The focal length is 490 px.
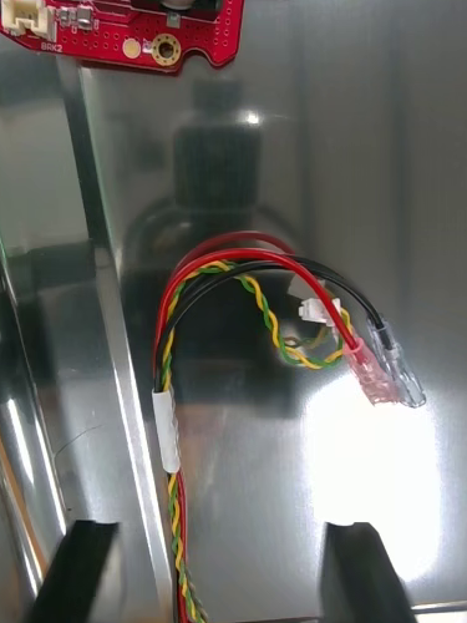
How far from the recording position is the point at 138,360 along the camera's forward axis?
0.127 meters

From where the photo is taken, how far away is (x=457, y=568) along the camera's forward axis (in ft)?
0.494

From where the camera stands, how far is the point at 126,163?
0.112 metres

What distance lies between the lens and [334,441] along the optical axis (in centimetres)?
13.6

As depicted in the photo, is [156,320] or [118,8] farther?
[156,320]

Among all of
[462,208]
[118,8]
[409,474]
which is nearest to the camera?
[118,8]

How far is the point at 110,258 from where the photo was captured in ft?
0.390

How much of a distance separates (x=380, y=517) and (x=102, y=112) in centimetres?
13.2

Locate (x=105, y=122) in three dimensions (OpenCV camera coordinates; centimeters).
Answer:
(-2.9, -4.3, 10.9)

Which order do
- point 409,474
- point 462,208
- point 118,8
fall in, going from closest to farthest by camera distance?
point 118,8, point 462,208, point 409,474

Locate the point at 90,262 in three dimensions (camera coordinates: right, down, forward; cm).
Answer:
(-3.5, -1.2, 11.9)

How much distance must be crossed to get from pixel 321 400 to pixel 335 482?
0.027 metres

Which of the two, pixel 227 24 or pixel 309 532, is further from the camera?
pixel 309 532

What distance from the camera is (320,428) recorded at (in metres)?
0.134

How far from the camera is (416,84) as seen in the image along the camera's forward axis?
4.24 inches

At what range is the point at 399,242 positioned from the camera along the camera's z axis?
0.119 meters

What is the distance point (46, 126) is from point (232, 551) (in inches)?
4.97

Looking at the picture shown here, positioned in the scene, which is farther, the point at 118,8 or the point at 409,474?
the point at 409,474

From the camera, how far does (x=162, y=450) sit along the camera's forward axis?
0.426 feet

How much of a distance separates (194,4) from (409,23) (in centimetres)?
4.7

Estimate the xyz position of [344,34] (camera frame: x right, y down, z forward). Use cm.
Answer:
(2.4, -6.0, 10.4)

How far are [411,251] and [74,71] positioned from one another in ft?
0.289

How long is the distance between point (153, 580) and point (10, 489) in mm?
52
